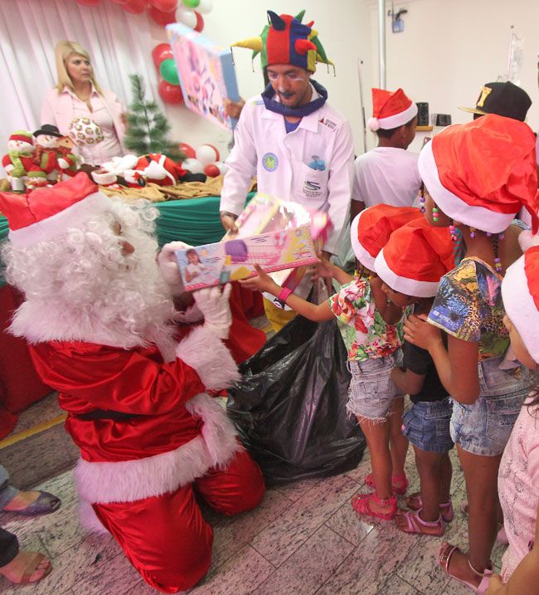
Prompt: nearer the camera? the red and white santa hat near (415, 259) or the multicolored jester hat near (287, 42)
Response: The red and white santa hat, I think.

Prompt: I'd like to know which is nearer the camera: the black garbage bag near (298, 405) or the child wearing red santa hat near (417, 371).
Response: the child wearing red santa hat

Prompt: So how long's the child wearing red santa hat near (417, 371)? [metres]
Response: It's 0.97 meters long.

Prompt: From end to end, how long is the multicolored jester hat near (287, 42)? [metres]
Response: close to 0.38 meters

